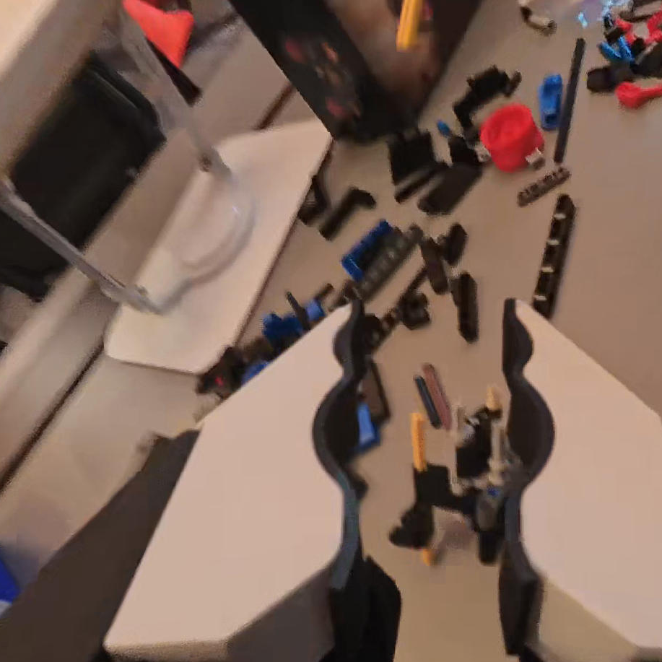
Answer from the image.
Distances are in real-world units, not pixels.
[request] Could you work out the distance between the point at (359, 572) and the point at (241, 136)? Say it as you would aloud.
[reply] Four hundred forty-nine millimetres.
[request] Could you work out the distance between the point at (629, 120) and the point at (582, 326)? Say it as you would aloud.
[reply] One hundred twenty-four millimetres.
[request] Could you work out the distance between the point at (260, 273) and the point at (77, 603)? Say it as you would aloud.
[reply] Three hundred sixty-eight millimetres.
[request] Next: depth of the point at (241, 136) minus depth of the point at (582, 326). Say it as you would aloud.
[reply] Three hundred twenty-seven millimetres.
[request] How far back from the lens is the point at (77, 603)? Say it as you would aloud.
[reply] Seventy-one millimetres.
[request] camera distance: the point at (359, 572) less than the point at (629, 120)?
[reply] Yes.
